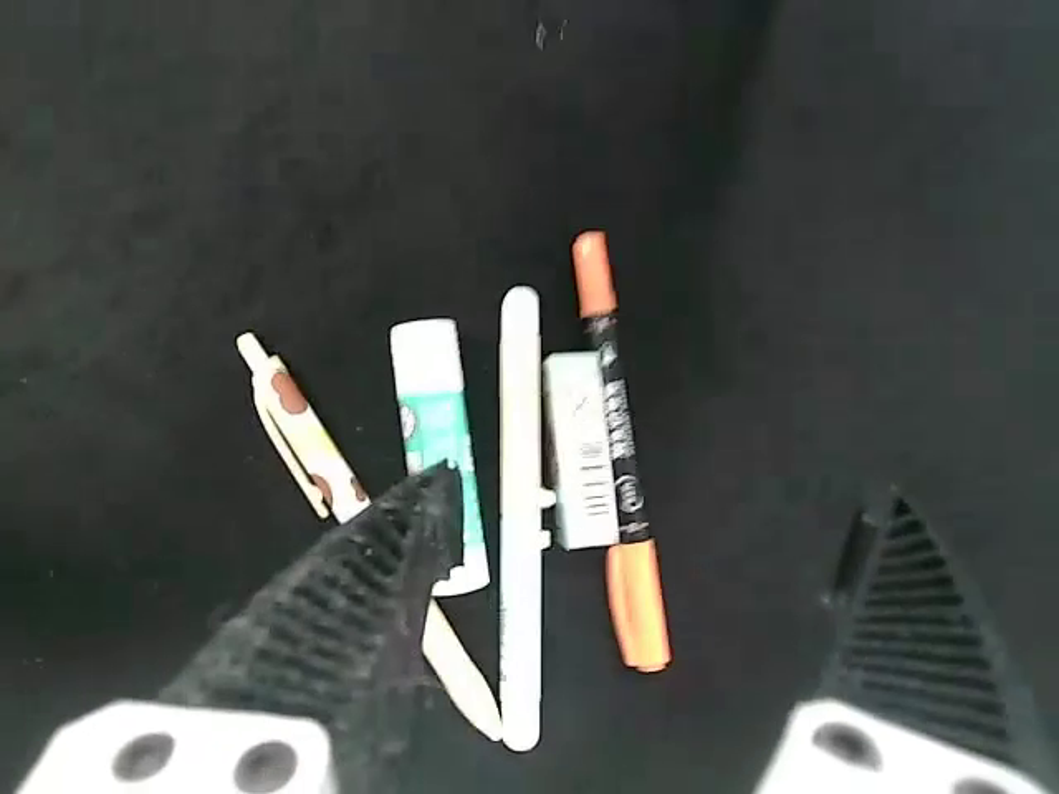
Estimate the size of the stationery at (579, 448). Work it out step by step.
True size ≈ 6.1 cm
Endpoints: (571, 353), (588, 546)
Apparent size = √((588 - 571)² + (546 - 353)²) = 194 px
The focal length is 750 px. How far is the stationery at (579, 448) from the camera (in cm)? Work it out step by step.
Depth = focal length · true size / apparent size = 750 · 6.1 / 194 = 23.6 cm
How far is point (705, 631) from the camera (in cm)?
25.0
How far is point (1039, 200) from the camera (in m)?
0.282
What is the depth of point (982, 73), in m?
0.281
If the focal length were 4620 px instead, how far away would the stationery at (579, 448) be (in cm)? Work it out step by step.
Depth = focal length · true size / apparent size = 4620 · 6.1 / 194 = 145.3 cm
